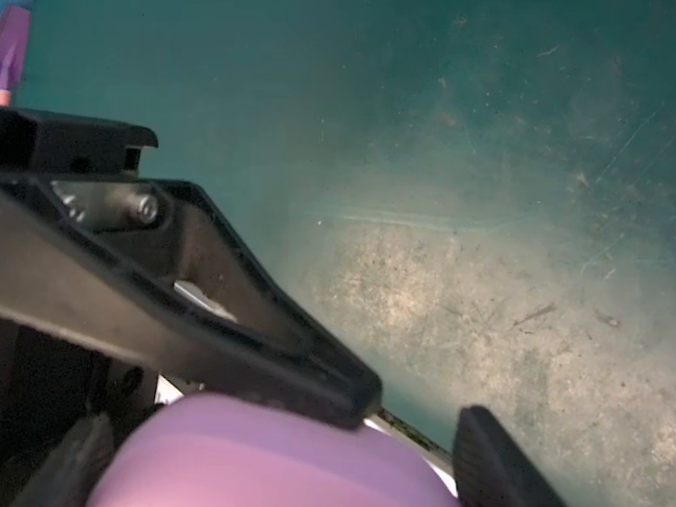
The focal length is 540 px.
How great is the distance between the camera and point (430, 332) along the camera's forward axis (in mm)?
404

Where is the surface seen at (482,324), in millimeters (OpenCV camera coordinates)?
(91, 38, 387)

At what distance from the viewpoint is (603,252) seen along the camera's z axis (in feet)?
1.139

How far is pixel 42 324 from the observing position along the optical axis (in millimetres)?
96

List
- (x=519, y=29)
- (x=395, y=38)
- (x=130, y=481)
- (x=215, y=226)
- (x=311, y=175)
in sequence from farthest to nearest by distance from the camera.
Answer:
(x=311, y=175), (x=395, y=38), (x=519, y=29), (x=215, y=226), (x=130, y=481)

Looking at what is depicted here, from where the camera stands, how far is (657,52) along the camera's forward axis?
31.4 centimetres

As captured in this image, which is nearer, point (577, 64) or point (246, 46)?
point (577, 64)

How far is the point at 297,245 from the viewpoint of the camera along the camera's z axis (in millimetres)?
442

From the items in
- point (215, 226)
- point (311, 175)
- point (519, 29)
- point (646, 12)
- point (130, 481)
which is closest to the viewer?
point (130, 481)

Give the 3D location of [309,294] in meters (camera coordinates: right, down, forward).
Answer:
(-0.025, 0.026, 0.445)

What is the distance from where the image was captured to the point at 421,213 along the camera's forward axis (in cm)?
39.1

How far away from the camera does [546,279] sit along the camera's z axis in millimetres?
364

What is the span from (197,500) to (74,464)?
0.020 meters

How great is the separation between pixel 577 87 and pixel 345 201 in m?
0.168

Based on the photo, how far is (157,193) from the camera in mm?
135

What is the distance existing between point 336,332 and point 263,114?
0.562 ft

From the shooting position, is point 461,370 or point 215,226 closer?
point 215,226

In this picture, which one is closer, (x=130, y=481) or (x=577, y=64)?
(x=130, y=481)

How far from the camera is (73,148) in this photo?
12.8 centimetres

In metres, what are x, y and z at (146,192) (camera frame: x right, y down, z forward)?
(-0.049, -0.015, 0.134)

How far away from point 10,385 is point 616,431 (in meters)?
0.341

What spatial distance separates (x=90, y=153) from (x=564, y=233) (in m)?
0.297

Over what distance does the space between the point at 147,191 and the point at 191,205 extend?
0.040ft
